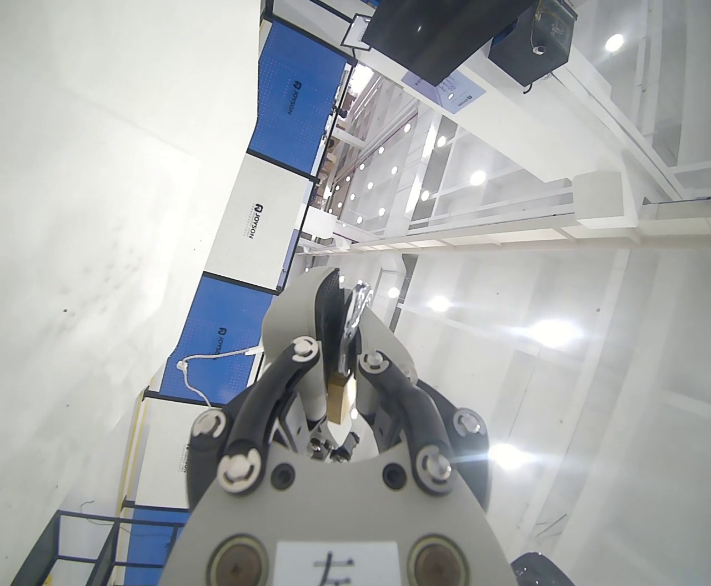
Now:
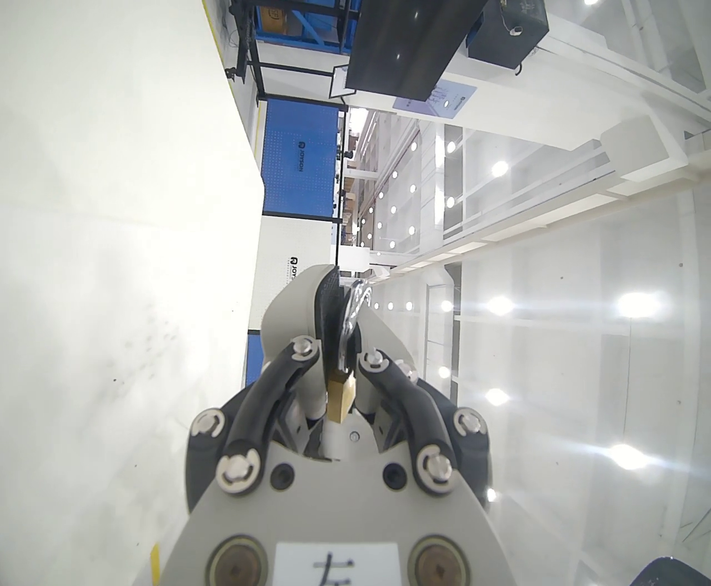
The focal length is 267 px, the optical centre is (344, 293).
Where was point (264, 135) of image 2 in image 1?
[259, 60]
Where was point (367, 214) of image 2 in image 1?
[343, 182]
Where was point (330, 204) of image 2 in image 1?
[310, 160]
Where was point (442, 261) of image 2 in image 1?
[402, 249]
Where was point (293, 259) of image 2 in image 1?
[258, 207]
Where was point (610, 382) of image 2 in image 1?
[510, 390]
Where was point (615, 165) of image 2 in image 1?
[576, 207]
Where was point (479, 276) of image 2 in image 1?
[429, 272]
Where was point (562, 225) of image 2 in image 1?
[514, 248]
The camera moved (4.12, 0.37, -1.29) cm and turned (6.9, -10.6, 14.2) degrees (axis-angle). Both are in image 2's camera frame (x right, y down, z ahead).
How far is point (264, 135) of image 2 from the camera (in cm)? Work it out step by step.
Same point in image 1: (259, 60)
Lens distortion: too large to triangulate
Depth by eye ≈ 306.0 cm
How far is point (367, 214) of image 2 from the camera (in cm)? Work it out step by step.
Same point in image 1: (343, 182)
Lens distortion: small
With the camera's turn undone = (343, 182) rotated by (-6.9, 10.6, -14.2) degrees = (369, 215)
Disparity in x = 369 - 367 = 2 px, too small to triangulate
Depth by eye ≈ 727.8 cm
